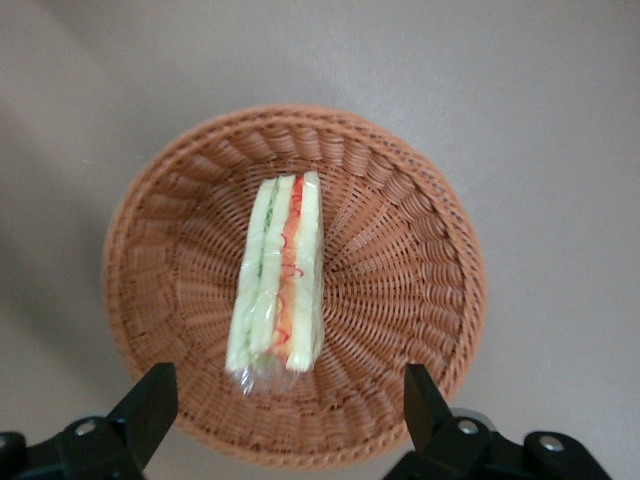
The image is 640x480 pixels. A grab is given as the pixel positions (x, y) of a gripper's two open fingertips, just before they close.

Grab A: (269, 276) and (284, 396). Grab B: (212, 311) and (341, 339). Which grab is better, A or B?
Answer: B

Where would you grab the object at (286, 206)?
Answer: [[213, 306], [337, 321]]

